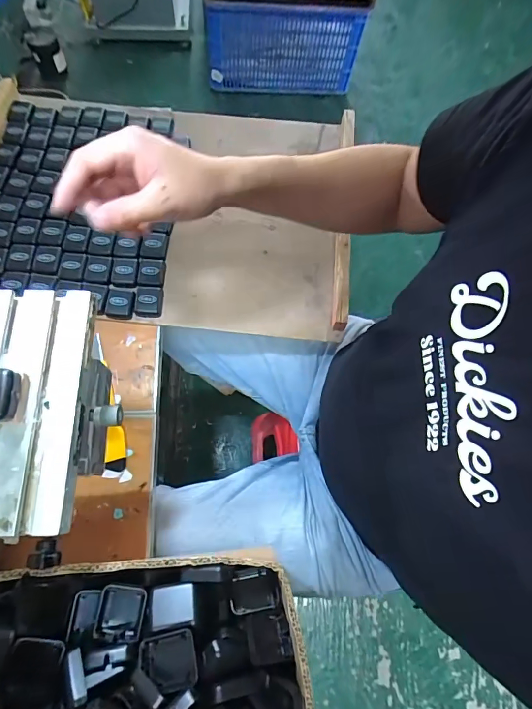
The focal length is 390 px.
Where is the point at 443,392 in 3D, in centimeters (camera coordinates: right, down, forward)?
(12.2, 2.6, 27.1)

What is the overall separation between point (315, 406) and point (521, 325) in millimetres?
380

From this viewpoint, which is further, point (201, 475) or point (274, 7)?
point (274, 7)

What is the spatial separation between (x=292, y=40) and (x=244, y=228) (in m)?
1.409

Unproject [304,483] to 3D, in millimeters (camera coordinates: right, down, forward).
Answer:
(56, 187, 561)

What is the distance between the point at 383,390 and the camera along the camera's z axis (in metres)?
0.340

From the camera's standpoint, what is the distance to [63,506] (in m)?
0.274

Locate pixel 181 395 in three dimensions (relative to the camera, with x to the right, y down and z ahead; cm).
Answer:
(-25.7, 12.4, 116.5)

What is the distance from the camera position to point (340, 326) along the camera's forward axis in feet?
1.795

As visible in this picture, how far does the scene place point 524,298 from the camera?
222 mm

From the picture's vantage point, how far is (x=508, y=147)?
0.277 metres

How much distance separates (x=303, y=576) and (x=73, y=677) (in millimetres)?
284

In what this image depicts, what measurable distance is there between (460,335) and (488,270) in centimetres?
4.4

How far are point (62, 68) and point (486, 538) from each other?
2008 mm

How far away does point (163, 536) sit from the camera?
0.480 m

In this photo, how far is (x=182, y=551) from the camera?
47.3 cm

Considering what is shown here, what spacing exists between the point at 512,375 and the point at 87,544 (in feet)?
1.552

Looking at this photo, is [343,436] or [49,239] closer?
[343,436]

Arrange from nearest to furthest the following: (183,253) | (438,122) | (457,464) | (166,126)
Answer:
1. (457,464)
2. (438,122)
3. (183,253)
4. (166,126)

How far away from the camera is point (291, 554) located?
1.626ft

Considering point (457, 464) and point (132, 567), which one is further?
point (132, 567)

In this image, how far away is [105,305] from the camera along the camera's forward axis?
55.3 cm

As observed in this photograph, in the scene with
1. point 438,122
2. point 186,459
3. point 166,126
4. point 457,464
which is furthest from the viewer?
point 186,459
